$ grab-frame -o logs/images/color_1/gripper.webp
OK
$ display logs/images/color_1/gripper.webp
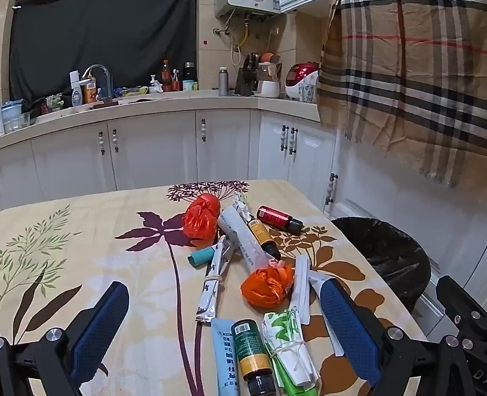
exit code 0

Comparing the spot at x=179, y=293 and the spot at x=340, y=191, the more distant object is the spot at x=340, y=191.
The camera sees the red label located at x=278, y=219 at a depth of 345 millimeters.
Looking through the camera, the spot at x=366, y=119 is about 552 millimeters away.
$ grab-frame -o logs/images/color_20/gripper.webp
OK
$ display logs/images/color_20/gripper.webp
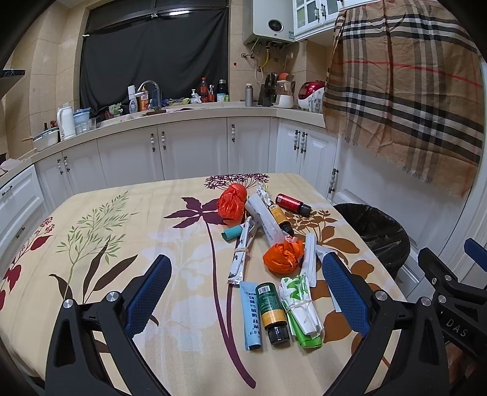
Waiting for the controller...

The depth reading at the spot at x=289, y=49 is 1237 millimeters.
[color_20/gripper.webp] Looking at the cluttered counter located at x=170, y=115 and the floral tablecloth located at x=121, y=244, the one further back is the cluttered counter.
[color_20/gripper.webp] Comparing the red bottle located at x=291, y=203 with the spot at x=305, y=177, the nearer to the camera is the red bottle located at x=291, y=203.
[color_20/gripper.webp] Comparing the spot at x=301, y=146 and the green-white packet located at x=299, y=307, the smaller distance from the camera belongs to the green-white packet located at x=299, y=307.
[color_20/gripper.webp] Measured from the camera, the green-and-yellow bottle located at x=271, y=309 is 166 millimeters away.
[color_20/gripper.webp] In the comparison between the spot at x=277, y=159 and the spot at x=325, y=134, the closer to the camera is the spot at x=325, y=134.
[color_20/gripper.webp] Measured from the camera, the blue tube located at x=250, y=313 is 168 millimeters away.
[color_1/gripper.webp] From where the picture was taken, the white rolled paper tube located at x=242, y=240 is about 261 millimeters away.
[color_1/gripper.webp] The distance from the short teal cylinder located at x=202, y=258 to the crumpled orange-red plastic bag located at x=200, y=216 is 62 millimeters.
